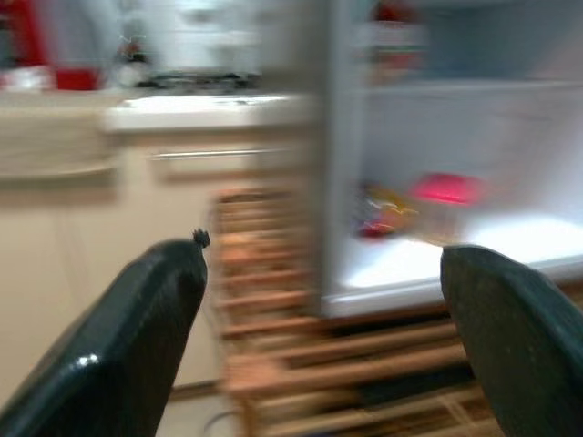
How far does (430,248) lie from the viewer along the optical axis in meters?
0.392

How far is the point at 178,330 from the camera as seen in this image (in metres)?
0.079

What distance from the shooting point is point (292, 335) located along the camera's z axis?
35.6 centimetres

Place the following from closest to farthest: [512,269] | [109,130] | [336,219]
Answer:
[512,269] → [336,219] → [109,130]

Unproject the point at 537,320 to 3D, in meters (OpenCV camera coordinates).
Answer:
(0.042, 0.018, 0.065)

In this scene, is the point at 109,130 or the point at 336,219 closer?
the point at 336,219

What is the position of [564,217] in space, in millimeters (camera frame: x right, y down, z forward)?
(330, -4, 452)

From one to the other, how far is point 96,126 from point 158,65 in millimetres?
448

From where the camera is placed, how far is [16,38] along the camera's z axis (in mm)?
921

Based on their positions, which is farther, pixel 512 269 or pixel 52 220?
pixel 52 220

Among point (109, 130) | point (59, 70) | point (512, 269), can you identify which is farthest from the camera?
point (59, 70)

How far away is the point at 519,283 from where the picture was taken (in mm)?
71

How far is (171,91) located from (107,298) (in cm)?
84.1

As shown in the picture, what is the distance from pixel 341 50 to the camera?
263 millimetres

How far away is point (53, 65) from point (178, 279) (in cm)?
114.7

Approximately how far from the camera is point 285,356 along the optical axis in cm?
32.4

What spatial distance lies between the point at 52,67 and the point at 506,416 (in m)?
1.182

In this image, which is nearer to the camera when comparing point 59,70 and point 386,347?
point 386,347

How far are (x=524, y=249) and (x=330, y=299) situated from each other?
0.218 metres

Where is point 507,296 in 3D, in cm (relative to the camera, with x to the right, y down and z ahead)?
(4.1, 1.5, 7.2)

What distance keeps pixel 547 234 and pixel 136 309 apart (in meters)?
0.470

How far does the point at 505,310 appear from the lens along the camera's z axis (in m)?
0.073

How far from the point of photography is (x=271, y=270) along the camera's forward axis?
448mm
